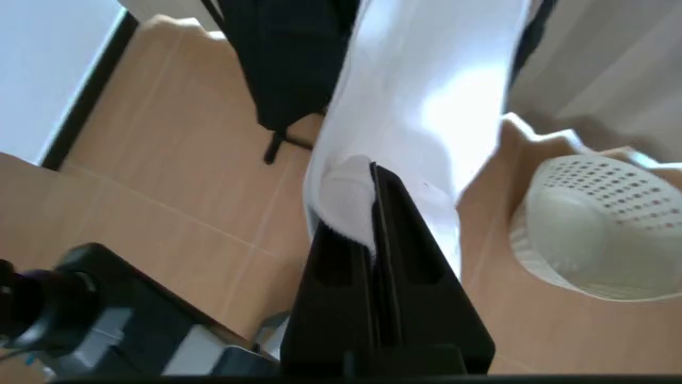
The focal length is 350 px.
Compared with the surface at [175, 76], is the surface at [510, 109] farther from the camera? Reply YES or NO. NO
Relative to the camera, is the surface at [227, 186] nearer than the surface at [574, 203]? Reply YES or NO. NO
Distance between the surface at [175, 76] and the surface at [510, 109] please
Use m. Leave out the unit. 1.44
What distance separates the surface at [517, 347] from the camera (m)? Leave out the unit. 1.16
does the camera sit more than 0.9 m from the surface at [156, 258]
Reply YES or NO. YES
